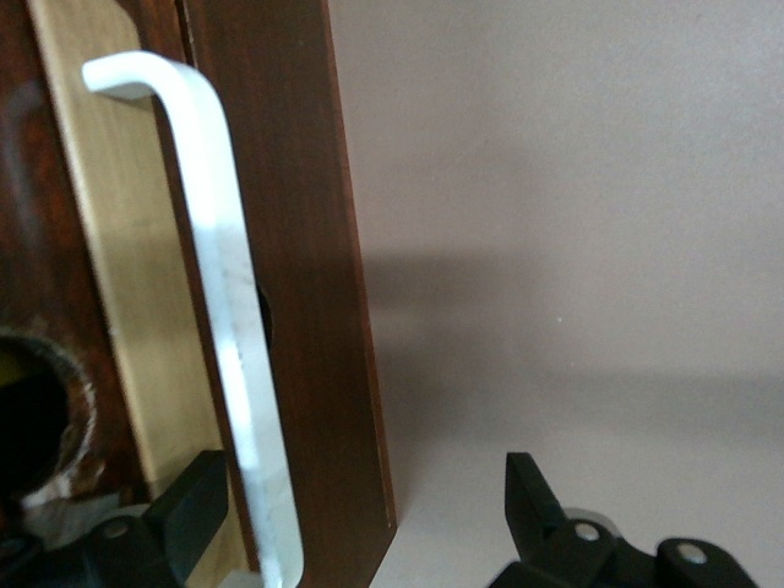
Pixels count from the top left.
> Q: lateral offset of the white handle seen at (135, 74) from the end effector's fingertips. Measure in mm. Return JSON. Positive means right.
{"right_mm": -51}
